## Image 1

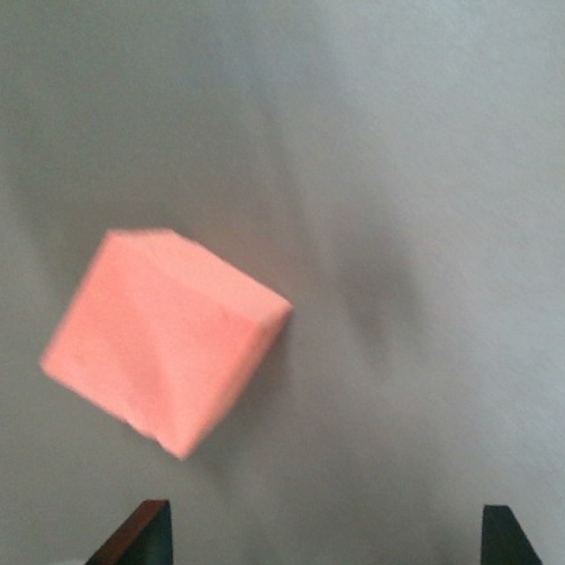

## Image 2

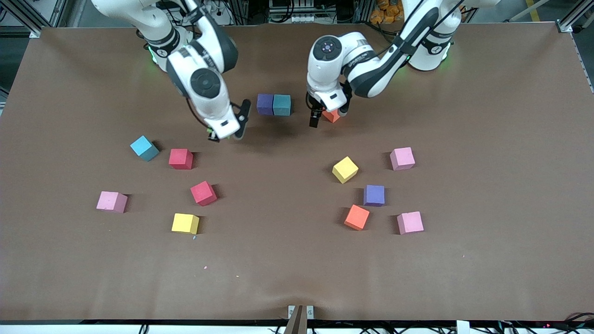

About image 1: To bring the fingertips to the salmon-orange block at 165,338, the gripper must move 2.3 inches left, 2.3 inches up and 1.1 inches forward.
